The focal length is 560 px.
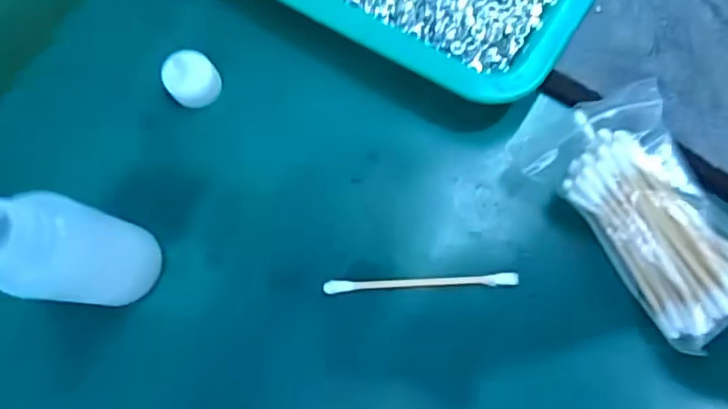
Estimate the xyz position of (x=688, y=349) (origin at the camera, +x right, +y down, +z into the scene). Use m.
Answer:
(0.115, 0.051, 0.188)

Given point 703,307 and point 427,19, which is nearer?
point 703,307

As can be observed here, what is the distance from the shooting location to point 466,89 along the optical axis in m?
0.197

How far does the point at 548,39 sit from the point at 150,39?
0.537ft

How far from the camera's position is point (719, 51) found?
21.6 cm

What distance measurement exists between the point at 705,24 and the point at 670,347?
5.36 inches

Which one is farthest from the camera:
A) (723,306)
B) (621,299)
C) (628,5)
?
(628,5)

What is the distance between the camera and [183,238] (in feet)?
0.724

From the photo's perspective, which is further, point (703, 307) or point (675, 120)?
point (675, 120)

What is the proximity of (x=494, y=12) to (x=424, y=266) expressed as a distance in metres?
0.105

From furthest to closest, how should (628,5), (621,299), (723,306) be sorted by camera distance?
(628,5) → (621,299) → (723,306)

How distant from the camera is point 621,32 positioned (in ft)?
0.728

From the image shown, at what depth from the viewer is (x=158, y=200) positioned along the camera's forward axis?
224 mm

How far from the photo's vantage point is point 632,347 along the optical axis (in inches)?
7.82

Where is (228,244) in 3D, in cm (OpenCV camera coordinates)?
(-5.0, 1.4, 21.9)

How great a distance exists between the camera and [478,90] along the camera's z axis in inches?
7.72

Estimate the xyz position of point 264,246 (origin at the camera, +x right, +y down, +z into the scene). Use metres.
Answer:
(-0.036, 0.015, 0.218)

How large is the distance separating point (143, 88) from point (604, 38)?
0.192 metres

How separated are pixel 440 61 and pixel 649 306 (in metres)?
0.117

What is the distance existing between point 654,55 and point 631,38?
0.012 metres

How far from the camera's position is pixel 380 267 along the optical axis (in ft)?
0.694

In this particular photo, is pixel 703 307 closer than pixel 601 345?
Yes

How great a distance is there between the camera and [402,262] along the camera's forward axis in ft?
0.694
